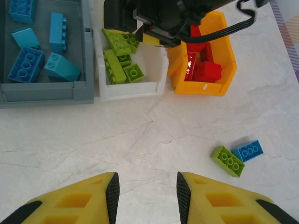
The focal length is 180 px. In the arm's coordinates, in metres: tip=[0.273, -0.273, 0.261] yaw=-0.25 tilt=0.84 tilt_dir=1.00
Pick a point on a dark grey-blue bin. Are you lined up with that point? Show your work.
Dark grey-blue bin: pixel (46, 91)
Going straight down, the gripper lands at: (100, 177)
Error right in the picture ≈ -0.091 m
Error up in the picture ≈ 0.121 m
Picture right, in the arm's axes = (cos(yaw), sin(yaw)) = (cos(-0.25), sin(-0.25)) = (0.969, -0.247)
Picture up, in the arm's axes = (-sin(yaw), cos(yaw)) = (0.247, 0.969)
Move = error right · picture right + error up · picture up = -0.091 · (0.969, -0.247) + 0.121 · (0.247, 0.969) = (-0.058, 0.140) m
New position = tip + move = (0.273, -0.273) + (-0.058, 0.140) = (0.215, -0.133) m
Length of the move = √((-0.058)² + 0.140²) = 0.152 m
Lined up (within 0.02 m)? 0.152 ≥ 0.02, so no
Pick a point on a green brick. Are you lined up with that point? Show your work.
Green brick: pixel (227, 160)
Going straight down, the gripper lands at: (100, 177)
Error right in the picture ≈ 0.243 m
Error up in the picture ≈ 0.029 m
Picture right, in the arm's axes = (cos(yaw), sin(yaw)) = (cos(-0.25), sin(-0.25)) = (0.969, -0.247)
Picture up, in the arm's axes = (-sin(yaw), cos(yaw)) = (0.247, 0.969)
Move = error right · picture right + error up · picture up = 0.243 · (0.969, -0.247) + 0.029 · (0.247, 0.969) = (0.243, -0.032) m
New position = tip + move = (0.273, -0.273) + (0.243, -0.032) = (0.516, -0.305) m
Length of the move = √(0.243² + (-0.032)²) = 0.245 m
Lined up (within 0.02 m)? 0.245 ≥ 0.02, so no
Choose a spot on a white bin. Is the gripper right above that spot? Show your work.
White bin: pixel (131, 91)
Going straight down, the gripper lands at: (100, 177)
Error right in the picture ≈ 0.040 m
Error up in the picture ≈ 0.146 m
Picture right, in the arm's axes = (cos(yaw), sin(yaw)) = (cos(-0.25), sin(-0.25)) = (0.969, -0.247)
Picture up, in the arm's axes = (-sin(yaw), cos(yaw)) = (0.247, 0.969)
Move = error right · picture right + error up · picture up = 0.040 · (0.969, -0.247) + 0.146 · (0.247, 0.969) = (0.075, 0.132) m
New position = tip + move = (0.273, -0.273) + (0.075, 0.132) = (0.348, -0.141) m
Length of the move = √(0.075² + 0.132²) = 0.152 m
Lined up (within 0.02 m)? 0.152 ≥ 0.02, so no
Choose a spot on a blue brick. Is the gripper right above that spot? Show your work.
Blue brick: pixel (247, 151)
Going straight down, the gripper lands at: (100, 177)
Error right in the picture ≈ 0.299 m
Error up in the picture ≈ 0.050 m
Picture right, in the arm's axes = (cos(yaw), sin(yaw)) = (cos(-0.25), sin(-0.25)) = (0.969, -0.247)
Picture up, in the arm's axes = (-sin(yaw), cos(yaw)) = (0.247, 0.969)
Move = error right · picture right + error up · picture up = 0.299 · (0.969, -0.247) + 0.050 · (0.247, 0.969) = (0.302, -0.025) m
New position = tip + move = (0.273, -0.273) + (0.302, -0.025) = (0.575, -0.298) m
Length of the move = √(0.302² + (-0.025)²) = 0.303 m
Lined up (within 0.02 m)? 0.303 ≥ 0.02, so no
